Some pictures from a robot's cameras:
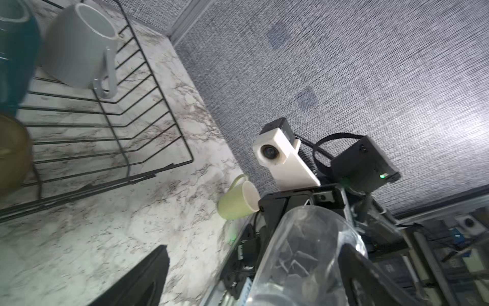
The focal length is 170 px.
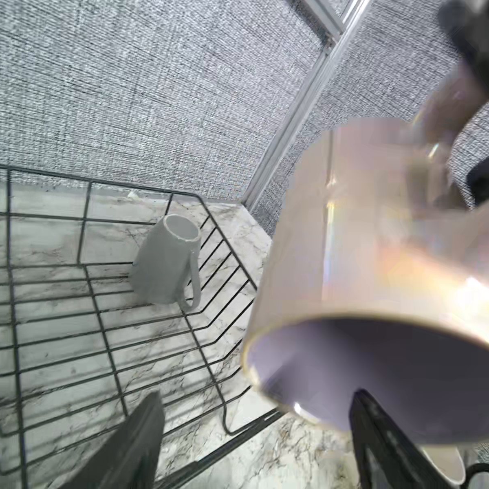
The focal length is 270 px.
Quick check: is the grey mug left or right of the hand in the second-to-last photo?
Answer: left
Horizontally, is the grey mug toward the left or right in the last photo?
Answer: left
